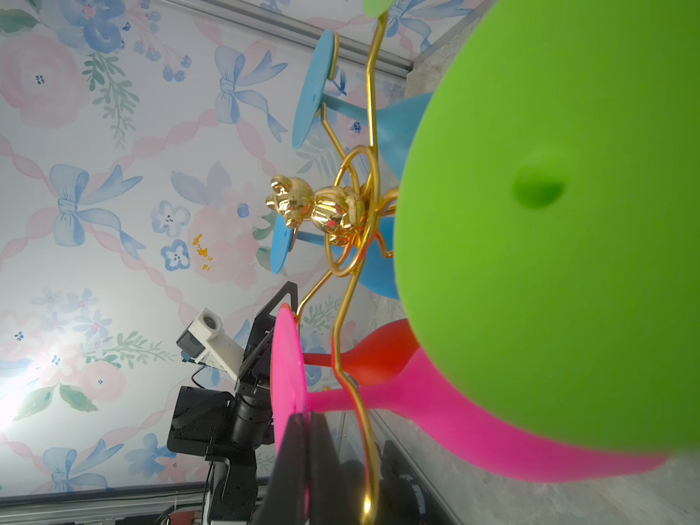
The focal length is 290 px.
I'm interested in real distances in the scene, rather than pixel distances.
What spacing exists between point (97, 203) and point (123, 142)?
12.1 centimetres

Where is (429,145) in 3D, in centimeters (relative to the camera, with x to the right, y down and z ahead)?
(1.8, -2.7, 7.5)

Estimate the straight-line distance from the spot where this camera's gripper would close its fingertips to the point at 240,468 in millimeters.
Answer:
349

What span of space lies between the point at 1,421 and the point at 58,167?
0.489 metres

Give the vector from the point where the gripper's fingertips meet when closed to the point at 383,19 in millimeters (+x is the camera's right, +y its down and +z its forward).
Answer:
(28, -139, 25)

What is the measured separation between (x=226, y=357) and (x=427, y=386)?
0.924 ft

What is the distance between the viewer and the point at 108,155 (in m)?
0.502

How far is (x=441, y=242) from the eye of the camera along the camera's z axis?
70 millimetres

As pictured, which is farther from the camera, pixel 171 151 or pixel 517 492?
pixel 171 151

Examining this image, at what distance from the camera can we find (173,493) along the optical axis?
63.6 cm

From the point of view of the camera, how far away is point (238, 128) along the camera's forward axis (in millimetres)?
604

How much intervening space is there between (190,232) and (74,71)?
0.337 metres

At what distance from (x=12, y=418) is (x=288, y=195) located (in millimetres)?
797

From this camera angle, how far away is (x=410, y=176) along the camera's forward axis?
8.0 centimetres

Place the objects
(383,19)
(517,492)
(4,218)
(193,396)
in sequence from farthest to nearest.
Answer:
(4,218)
(517,492)
(193,396)
(383,19)

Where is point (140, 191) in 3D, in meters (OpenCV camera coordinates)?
(-0.419, -0.132, 0.530)

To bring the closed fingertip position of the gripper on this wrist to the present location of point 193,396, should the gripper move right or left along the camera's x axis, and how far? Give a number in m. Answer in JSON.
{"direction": "left", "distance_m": 0.185}

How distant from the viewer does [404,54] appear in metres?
0.687

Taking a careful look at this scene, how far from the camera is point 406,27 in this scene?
0.602m

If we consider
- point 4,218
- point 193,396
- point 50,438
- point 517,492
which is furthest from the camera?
point 50,438

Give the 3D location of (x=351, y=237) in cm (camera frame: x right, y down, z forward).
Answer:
(-0.1, -1.3, 16.4)

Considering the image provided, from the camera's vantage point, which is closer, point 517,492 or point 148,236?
point 517,492

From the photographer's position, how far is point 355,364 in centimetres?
23.1

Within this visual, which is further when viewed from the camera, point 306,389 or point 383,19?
point 383,19

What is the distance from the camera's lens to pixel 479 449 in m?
0.131

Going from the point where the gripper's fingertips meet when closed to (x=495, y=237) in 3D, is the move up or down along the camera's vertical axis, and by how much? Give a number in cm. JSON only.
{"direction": "up", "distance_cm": 5.5}

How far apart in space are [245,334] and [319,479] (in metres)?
0.645
